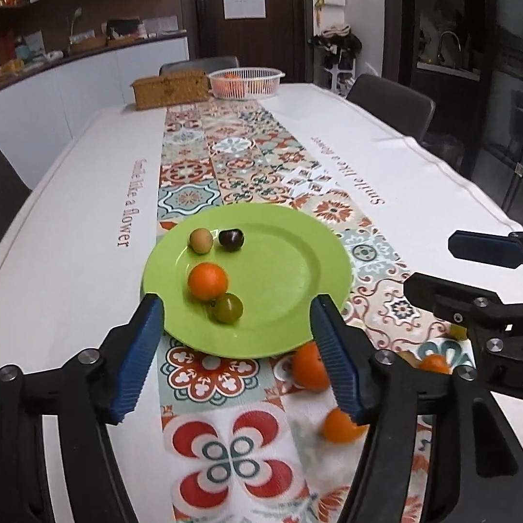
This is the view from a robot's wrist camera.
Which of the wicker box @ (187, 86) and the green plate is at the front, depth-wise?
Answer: the green plate
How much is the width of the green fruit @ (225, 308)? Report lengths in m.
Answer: 0.028m
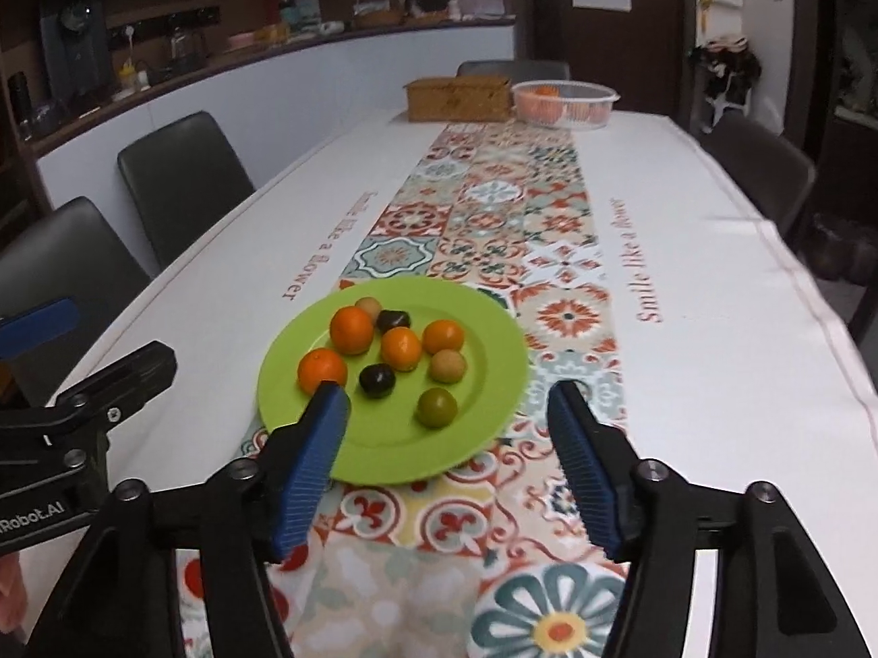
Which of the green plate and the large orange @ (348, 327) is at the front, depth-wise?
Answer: the green plate
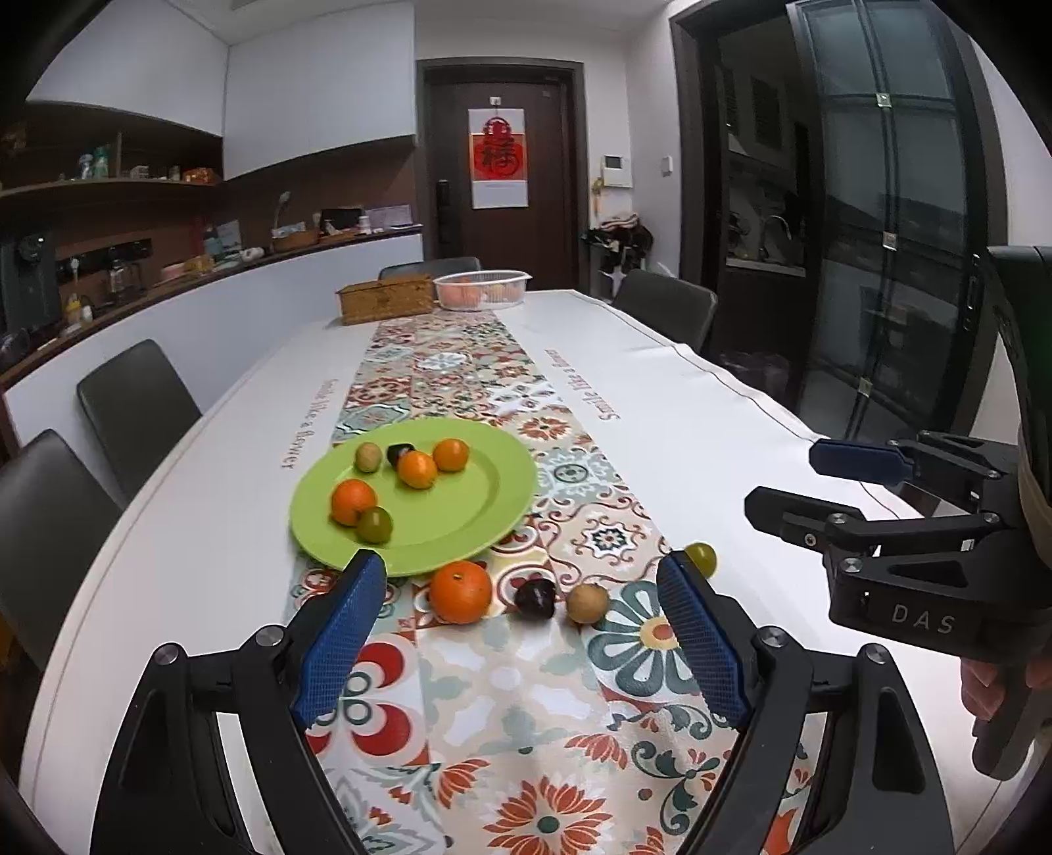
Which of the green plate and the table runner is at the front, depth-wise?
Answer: the table runner
